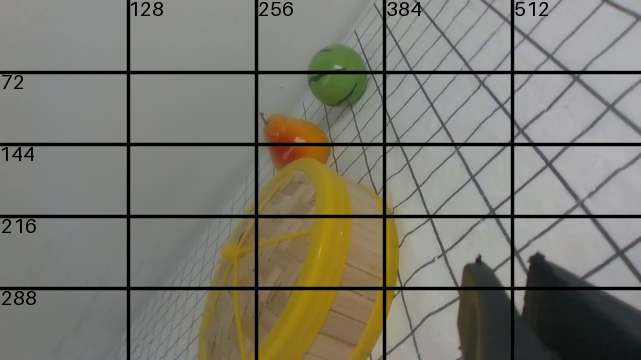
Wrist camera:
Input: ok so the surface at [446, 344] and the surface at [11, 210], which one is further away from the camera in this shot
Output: surface at [11, 210]
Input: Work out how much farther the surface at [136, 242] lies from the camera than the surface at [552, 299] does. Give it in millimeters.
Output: 829
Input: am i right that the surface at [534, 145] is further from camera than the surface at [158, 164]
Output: Nope.
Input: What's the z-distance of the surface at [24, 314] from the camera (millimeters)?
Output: 959
